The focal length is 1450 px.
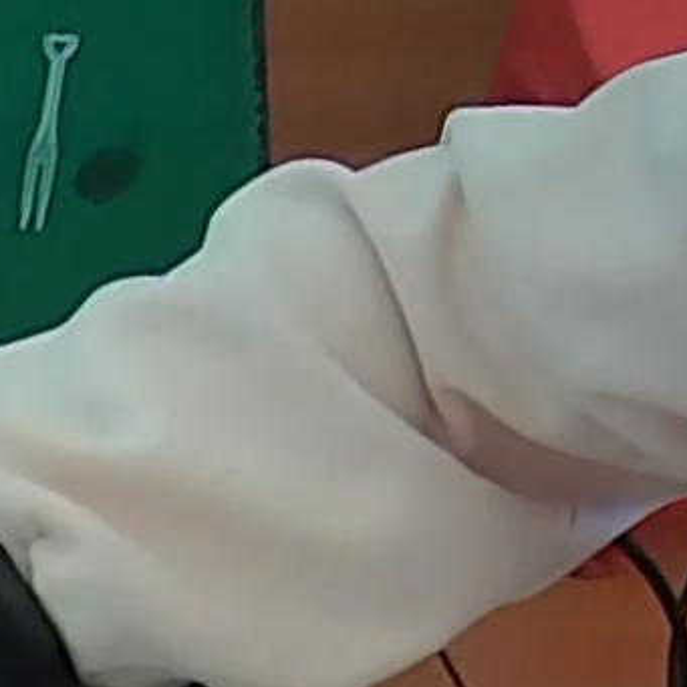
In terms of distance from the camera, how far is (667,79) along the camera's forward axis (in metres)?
0.36

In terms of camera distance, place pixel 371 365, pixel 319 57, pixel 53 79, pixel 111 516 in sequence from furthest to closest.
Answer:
pixel 319 57, pixel 53 79, pixel 371 365, pixel 111 516

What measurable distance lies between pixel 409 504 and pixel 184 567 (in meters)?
0.06

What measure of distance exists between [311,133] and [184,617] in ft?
3.97

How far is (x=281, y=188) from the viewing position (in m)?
0.41

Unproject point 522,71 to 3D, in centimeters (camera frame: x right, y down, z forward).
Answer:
(13.5, -20.6, 108.1)

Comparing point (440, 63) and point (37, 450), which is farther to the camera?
point (440, 63)

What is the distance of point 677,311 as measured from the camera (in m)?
0.34

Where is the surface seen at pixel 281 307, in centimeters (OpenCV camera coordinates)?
(-1.7, -1.0, 39.0)

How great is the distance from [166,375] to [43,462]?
1.59 inches

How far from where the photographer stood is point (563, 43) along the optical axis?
1073 millimetres

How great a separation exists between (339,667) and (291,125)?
118.5 cm

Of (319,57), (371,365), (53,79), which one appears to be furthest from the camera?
(319,57)

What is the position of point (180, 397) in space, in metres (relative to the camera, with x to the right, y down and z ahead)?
(-0.041, 0.013, 0.369)

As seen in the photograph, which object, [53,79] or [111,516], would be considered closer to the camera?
[111,516]

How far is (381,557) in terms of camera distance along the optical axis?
0.37 meters

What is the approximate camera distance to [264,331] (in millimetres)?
385

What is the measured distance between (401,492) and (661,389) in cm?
7.3

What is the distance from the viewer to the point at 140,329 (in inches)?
14.95

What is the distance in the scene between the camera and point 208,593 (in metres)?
0.35

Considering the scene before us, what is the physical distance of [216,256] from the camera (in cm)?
40.1

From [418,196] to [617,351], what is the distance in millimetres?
83

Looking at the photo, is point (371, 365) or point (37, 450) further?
point (371, 365)
